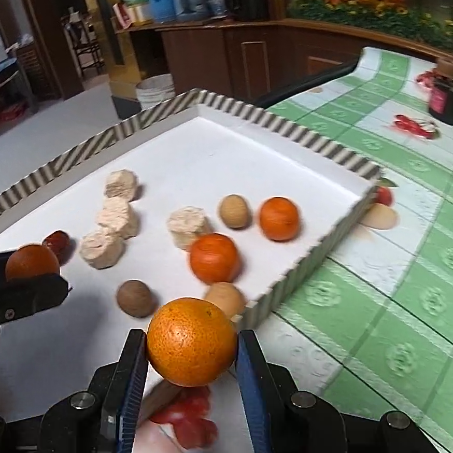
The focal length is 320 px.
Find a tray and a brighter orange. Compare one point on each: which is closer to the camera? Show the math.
Tray: at (201, 146), depth ≈ 31.2 cm
Brighter orange: at (193, 343), depth ≈ 11.0 cm
Depths: 11.0 < 31.2
Closer to the camera: brighter orange
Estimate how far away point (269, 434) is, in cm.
6.9
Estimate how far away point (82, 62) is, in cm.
355.0
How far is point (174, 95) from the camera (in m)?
1.692
